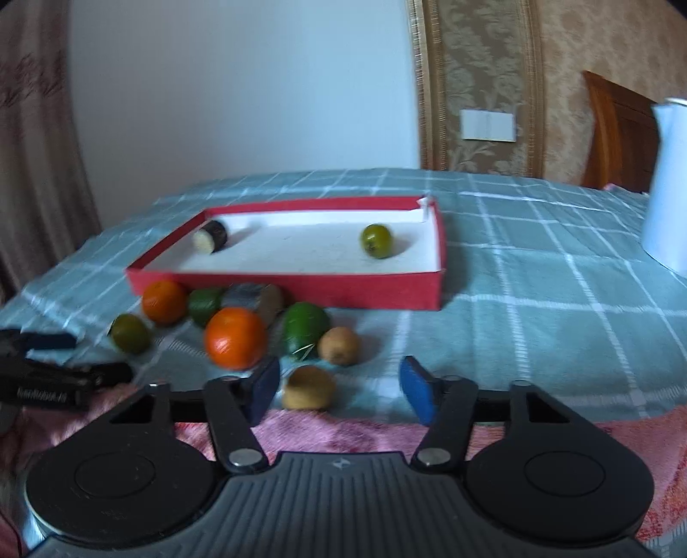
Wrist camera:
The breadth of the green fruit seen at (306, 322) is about 2.7 cm.
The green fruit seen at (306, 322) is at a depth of 20.9 cm.
